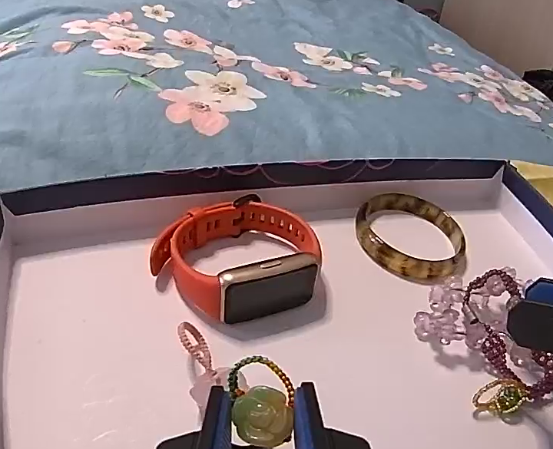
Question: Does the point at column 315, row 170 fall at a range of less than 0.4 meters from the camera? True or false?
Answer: true

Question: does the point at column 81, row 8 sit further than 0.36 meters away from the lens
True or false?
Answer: true

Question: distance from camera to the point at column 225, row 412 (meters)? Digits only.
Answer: 0.105

